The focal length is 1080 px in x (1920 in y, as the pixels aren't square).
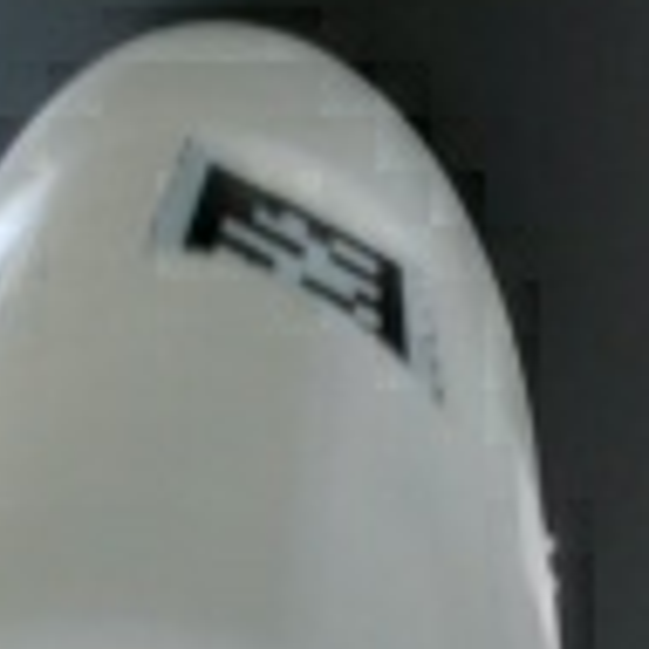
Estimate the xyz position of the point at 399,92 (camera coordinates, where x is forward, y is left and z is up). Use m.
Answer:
(0.157, -0.011, 0.019)

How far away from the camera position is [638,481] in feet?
0.516

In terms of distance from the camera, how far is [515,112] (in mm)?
155

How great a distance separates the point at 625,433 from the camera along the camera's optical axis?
0.157 metres

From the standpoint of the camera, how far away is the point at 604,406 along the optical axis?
157 millimetres

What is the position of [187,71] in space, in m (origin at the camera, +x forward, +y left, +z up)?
(0.128, 0.015, 0.016)

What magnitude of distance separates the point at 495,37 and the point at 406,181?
1.43 inches

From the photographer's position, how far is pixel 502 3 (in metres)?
0.154

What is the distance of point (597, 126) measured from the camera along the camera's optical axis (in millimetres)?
153

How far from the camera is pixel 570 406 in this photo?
0.157 meters

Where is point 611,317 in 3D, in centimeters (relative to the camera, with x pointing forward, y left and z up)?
(15.6, -4.2, 0.1)

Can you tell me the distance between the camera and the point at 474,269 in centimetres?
12.6

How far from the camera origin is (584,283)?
15.6 cm
